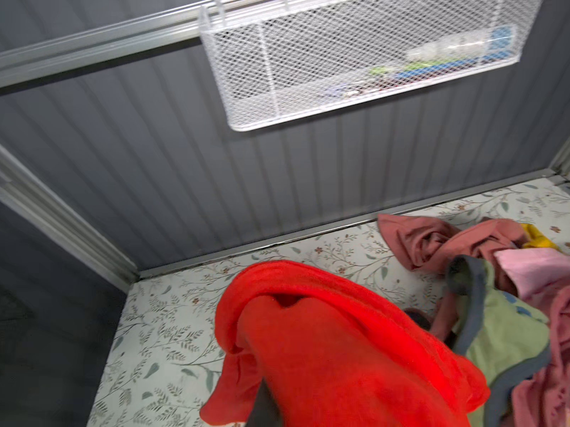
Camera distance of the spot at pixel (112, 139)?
Approx. 43.3 centimeters.
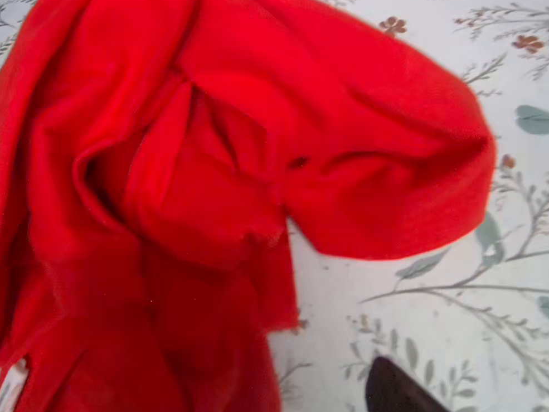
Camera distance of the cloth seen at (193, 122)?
Approx. 16.8 centimeters.
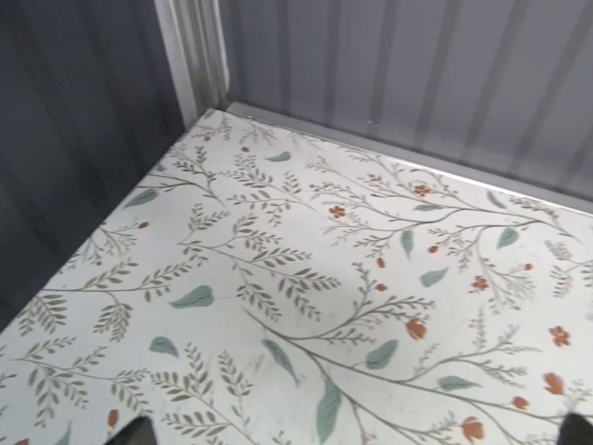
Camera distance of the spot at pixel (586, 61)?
Approx. 32.7 centimeters.
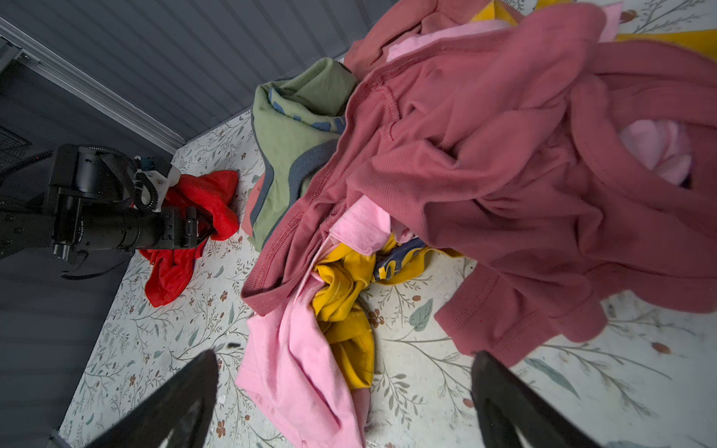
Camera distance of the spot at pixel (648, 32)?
Approx. 24.9 centimeters.
